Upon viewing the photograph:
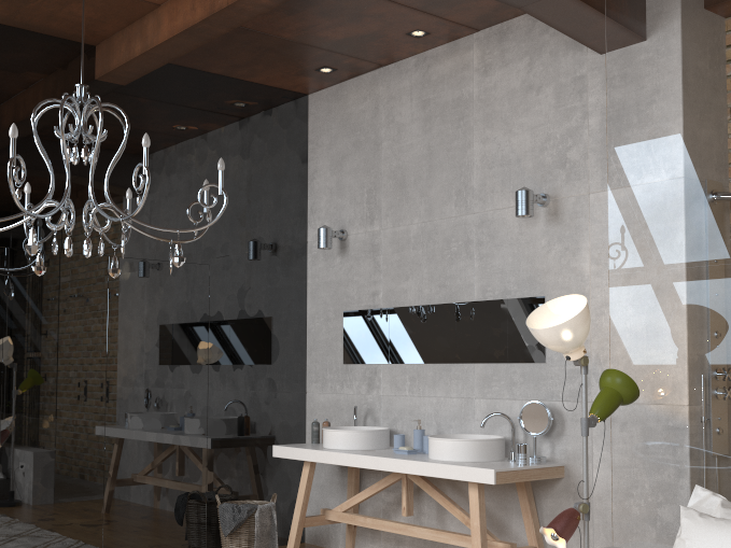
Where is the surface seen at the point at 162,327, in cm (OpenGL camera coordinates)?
(-136, -36, -638)

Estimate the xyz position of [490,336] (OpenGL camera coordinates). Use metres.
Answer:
(0.75, -0.37, -5.69)

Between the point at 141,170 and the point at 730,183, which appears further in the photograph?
the point at 141,170

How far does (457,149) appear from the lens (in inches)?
237

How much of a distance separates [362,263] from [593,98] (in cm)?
211

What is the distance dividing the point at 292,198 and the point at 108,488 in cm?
248

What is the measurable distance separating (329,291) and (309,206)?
0.71 meters

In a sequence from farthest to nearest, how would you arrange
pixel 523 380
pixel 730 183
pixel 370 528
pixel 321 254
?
pixel 321 254, pixel 370 528, pixel 523 380, pixel 730 183

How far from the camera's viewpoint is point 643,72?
4251mm

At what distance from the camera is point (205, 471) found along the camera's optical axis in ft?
21.3

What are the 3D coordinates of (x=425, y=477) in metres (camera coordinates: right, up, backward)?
(0.38, -1.30, -6.04)

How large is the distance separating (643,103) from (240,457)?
3.82 metres

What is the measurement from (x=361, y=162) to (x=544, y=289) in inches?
75.7

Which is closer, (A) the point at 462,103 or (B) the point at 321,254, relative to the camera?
(A) the point at 462,103

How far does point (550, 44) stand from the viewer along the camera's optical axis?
5.50 meters

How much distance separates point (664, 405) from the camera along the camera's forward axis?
404cm

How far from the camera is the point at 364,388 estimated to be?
21.6ft

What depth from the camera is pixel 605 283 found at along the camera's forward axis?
5.08 m

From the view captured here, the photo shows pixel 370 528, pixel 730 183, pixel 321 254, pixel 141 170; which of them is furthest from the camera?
pixel 321 254

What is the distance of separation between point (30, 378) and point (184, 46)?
2.20 meters

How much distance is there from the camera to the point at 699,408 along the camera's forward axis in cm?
392

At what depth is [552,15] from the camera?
4833 mm

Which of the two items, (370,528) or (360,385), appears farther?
(360,385)
